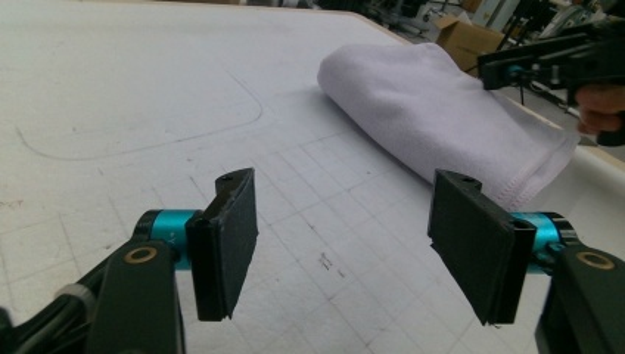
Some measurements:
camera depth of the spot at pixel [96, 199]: 15 cm
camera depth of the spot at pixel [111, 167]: 17 cm
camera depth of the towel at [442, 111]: 25 cm
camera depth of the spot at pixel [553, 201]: 26 cm
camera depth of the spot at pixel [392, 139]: 23 cm
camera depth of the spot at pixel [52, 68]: 21 cm
